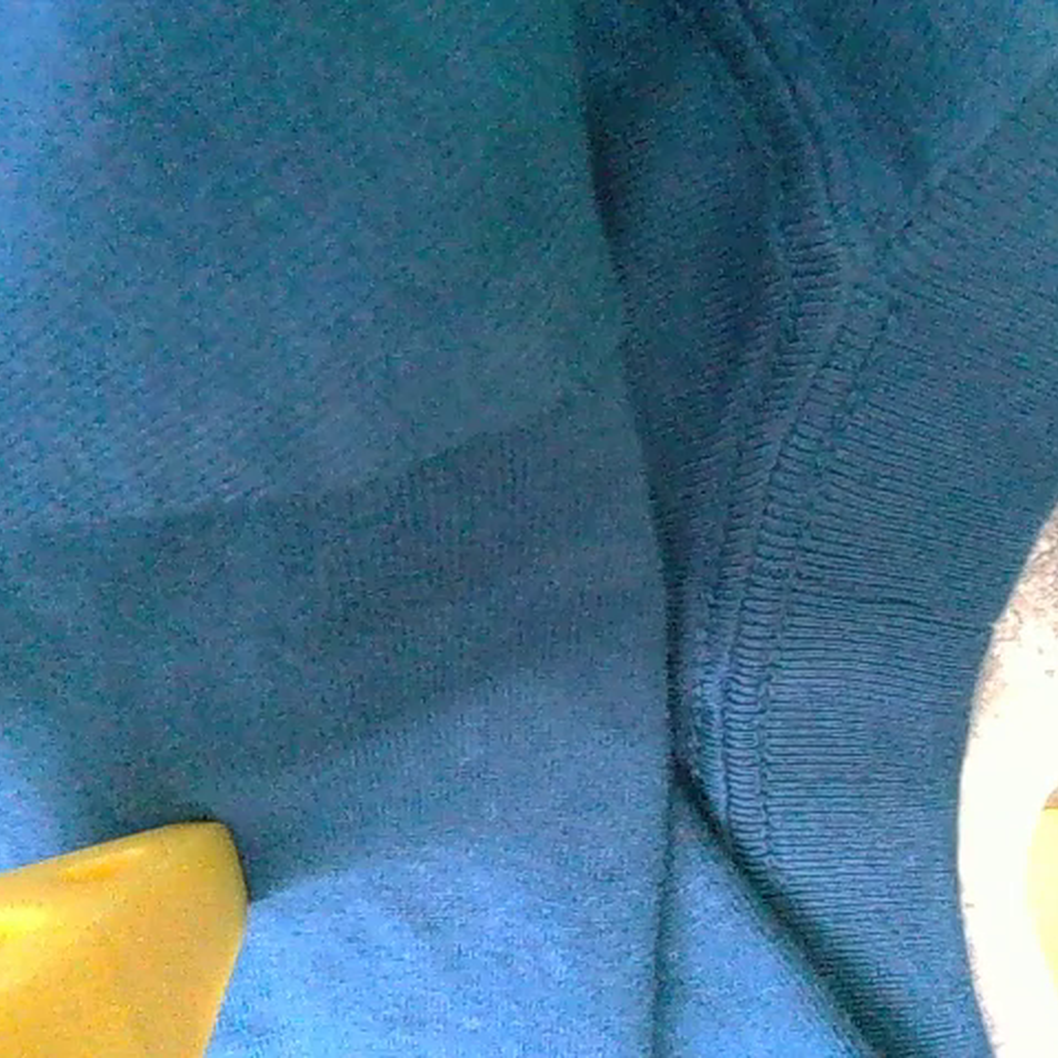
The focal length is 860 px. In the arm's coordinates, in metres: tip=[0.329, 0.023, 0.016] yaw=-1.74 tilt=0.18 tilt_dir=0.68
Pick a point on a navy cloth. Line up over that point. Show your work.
Navy cloth: at (501, 441)
Going straight down, the gripper lands at: (634, 855)
Offset right in the image: about -0.011 m
Offset up in the image: about 0.046 m
Image right, in the arm's axes = (cos(yaw), sin(yaw)) = (cos(-1.74), sin(-1.74)) = (-0.168, -0.986)
Image up, in the arm's axes = (-sin(yaw), cos(yaw)) = (0.986, -0.168)
Move = offset right * image right + offset up * image up = -0.011 * (-0.168, -0.986) + 0.046 * (0.986, -0.168) = (0.047, 0.003) m
Goal = tip + move = (0.329, 0.023) + (0.047, 0.003) = (0.376, 0.026) m
Distance to move = sqrt(0.047^2 + 0.003^2) = 0.047 m
Already lined up (within 0.02 m)? 0.047 >= 0.02, so no
